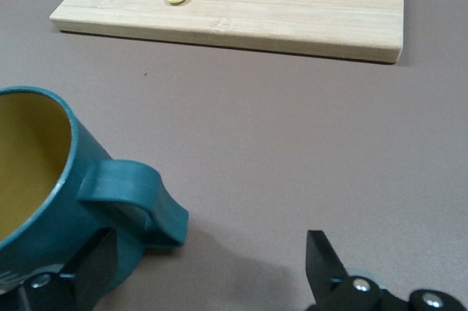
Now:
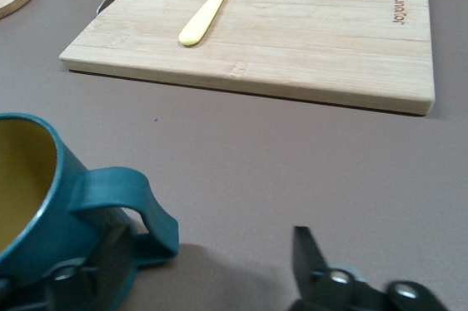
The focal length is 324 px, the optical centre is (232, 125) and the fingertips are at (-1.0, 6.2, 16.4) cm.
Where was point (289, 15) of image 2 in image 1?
out of view
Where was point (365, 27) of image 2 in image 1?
out of view
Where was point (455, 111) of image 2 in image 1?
[422, 58]
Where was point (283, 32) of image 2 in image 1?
out of view
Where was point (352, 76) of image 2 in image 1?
[329, 28]
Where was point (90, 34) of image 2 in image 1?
out of view
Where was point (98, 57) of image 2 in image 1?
[88, 17]
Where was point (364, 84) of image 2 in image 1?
[339, 35]
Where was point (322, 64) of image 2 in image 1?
[301, 18]
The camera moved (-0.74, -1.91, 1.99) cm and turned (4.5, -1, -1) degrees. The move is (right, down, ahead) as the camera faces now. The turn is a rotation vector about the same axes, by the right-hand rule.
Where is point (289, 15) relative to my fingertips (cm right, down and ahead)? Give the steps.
Match in image 1: out of view, so can't triangulate
Depth: about 30.2 cm
Right of the camera = (x - centre x) * depth / focal length = (289 - 232) * 30.2 / 324 = 5.3 cm
Down from the camera = (y - centre y) * depth / focal length = (15 - 125) * 30.2 / 324 = -10.3 cm
Offset = (right, down, depth) - fingertips = (5.3, -10.3, 30.2) - (-1.0, 6.2, 16.4) = (6.3, -16.5, 13.8) cm
Between the fingers? no
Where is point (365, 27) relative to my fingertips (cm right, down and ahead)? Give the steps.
Match in image 1: out of view, so can't triangulate
Depth: about 27.5 cm
Right of the camera: about 11.4 cm
Down from the camera: about -8.5 cm
Offset = (right, down, depth) - fingertips = (11.4, -8.5, 27.5) - (-1.0, 6.2, 16.4) = (12.4, -14.7, 11.1) cm
Between the fingers? no
